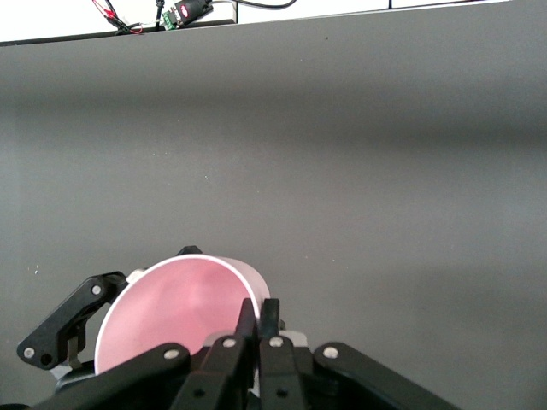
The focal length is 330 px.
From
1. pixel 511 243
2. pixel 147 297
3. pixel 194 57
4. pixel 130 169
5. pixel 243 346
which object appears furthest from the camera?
pixel 130 169

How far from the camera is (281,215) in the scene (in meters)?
0.531

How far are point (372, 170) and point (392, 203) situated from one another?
0.192 ft

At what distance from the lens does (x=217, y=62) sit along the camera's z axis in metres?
0.539

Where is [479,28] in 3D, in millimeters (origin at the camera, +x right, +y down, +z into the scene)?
(285, -249, 459)

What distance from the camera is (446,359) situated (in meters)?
0.491

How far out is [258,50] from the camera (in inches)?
20.64

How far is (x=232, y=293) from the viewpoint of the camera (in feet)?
0.696

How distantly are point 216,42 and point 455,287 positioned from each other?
1.749ft

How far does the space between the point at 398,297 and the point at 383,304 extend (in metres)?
0.025

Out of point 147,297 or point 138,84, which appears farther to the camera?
point 138,84

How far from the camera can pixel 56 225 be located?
62.0 centimetres

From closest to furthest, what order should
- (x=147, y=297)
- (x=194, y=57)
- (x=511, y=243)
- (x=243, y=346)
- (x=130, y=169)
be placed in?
(x=243, y=346) < (x=147, y=297) < (x=511, y=243) < (x=194, y=57) < (x=130, y=169)

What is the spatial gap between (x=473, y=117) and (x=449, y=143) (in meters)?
0.047

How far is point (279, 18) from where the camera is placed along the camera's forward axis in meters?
0.519

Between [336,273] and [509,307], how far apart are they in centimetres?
24.9

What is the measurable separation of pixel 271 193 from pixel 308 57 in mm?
218

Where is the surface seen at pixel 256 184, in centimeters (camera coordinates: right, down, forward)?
(-3.1, -3.6, 53.6)

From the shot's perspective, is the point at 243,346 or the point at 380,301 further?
the point at 380,301

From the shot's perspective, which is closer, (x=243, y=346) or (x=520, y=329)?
(x=243, y=346)

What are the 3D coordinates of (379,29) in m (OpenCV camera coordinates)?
(0.153, -0.262, 0.486)

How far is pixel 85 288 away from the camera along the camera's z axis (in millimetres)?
180

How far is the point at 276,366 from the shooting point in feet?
0.328
